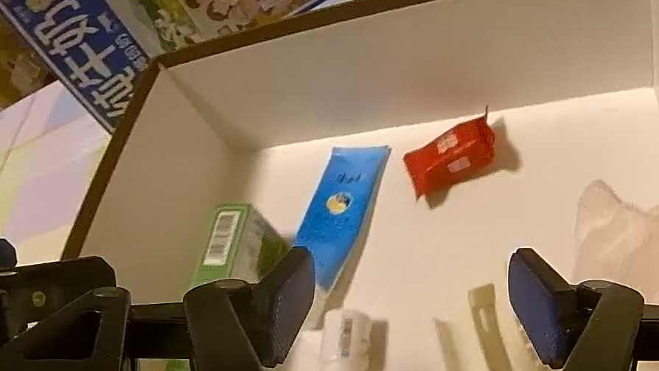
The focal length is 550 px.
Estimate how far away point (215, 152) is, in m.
0.43
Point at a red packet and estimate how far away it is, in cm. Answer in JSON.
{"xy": [464, 147], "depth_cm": 34.4}
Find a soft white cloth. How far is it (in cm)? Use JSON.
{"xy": [643, 251], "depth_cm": 23.4}
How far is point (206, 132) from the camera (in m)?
0.42
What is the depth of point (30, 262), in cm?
45.7
